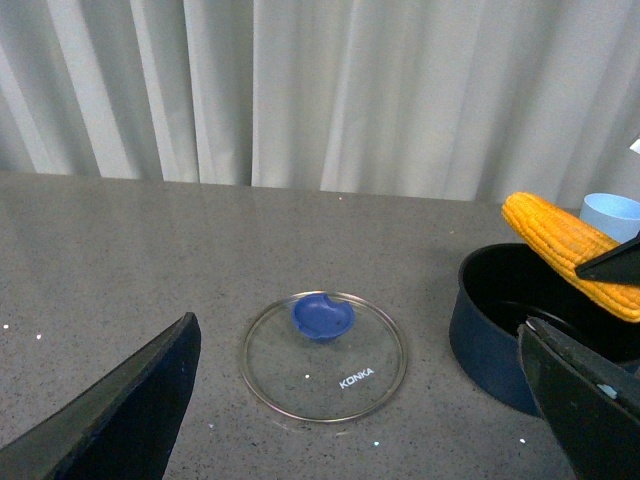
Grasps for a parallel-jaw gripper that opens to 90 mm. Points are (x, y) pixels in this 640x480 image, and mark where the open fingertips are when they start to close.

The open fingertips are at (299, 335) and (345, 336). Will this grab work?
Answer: No

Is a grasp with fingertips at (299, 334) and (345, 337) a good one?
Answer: No

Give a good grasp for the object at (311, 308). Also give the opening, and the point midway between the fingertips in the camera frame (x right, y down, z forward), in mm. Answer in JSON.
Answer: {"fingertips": [[282, 334], [363, 337]], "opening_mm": 81, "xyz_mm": [4, 89, 398]}

